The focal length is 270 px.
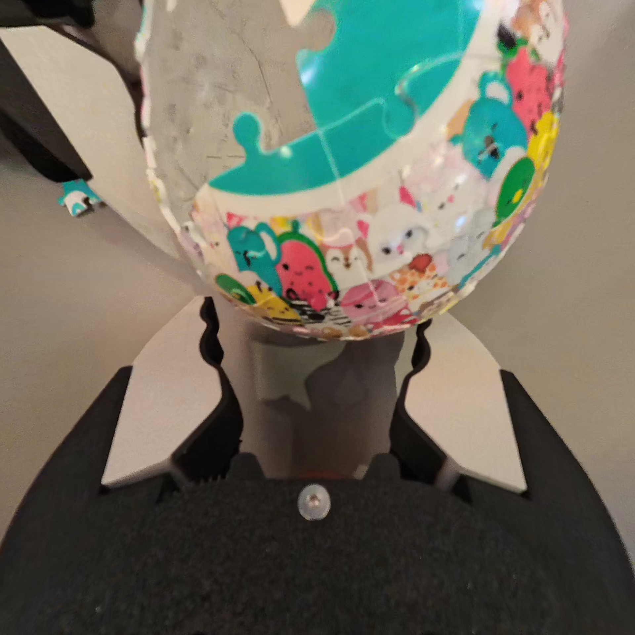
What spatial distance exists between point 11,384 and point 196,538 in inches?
8.14

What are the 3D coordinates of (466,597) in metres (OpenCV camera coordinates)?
(0.022, 0.041, 0.039)

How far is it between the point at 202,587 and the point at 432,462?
0.051 metres

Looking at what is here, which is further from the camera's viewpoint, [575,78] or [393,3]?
[575,78]

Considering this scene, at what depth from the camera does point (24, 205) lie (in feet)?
0.617

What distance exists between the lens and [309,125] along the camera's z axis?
45 millimetres

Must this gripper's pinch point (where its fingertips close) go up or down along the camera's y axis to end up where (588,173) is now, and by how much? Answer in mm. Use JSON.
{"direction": "up", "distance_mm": 83}

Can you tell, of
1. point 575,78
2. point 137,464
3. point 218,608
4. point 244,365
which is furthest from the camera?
point 575,78

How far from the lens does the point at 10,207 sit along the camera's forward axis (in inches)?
7.41

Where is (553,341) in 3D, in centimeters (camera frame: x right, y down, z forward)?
(13.6, 1.4, 15.4)

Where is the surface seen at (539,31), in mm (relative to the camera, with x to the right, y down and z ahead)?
(39, -51, 47)

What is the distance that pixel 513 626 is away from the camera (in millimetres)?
37

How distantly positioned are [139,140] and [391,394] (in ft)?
0.540

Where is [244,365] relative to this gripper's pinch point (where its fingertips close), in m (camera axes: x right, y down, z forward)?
(-0.043, 0.039, 0.017)

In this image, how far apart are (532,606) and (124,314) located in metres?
0.207

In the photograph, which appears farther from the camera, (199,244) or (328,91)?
(199,244)

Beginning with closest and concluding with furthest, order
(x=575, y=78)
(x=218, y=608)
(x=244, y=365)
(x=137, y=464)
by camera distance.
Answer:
(x=218, y=608), (x=137, y=464), (x=244, y=365), (x=575, y=78)

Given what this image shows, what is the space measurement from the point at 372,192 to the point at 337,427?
0.133 meters

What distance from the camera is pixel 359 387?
0.154 metres

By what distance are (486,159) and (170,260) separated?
0.180m

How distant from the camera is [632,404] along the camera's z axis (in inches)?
5.72

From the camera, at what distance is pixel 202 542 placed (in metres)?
0.044

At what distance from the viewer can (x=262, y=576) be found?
41 mm

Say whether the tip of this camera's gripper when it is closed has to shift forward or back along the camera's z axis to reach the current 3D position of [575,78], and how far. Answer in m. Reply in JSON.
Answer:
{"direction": "forward", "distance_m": 0.043}

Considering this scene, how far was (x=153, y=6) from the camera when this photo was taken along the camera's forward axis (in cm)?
5.0

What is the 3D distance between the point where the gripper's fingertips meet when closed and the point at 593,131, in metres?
0.219

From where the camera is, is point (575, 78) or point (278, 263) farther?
point (575, 78)
